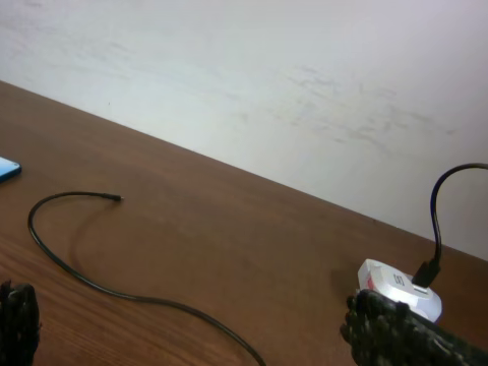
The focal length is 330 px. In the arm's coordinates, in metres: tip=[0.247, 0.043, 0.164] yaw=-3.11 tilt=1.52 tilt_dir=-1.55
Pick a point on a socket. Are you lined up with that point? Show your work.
Socket: at (389, 282)
Where the gripper would land if it went straight down: below the picture
Offset right in the picture ≈ 0.233 m
Offset up in the picture ≈ 0.187 m
Picture right, in the arm's axes = (cos(yaw), sin(yaw)) = (cos(-3.11), sin(-3.11)) = (-1.000, -0.032)
Picture up, in the arm's axes = (-sin(yaw), cos(yaw)) = (0.032, -1.000)
Move = offset right × picture right + offset up × picture up = 0.233 × (-1.000, -0.032) + 0.187 × (0.032, -1.000) = (-0.227, -0.194) m
New position = tip + move = (0.247, 0.043) + (-0.227, -0.194) = (0.020, -0.151) m
Length of the move = √((-0.227)² + (-0.194)²) = 0.299 m
Lined up (within 0.02 m)? 0.299 ≥ 0.02, so no
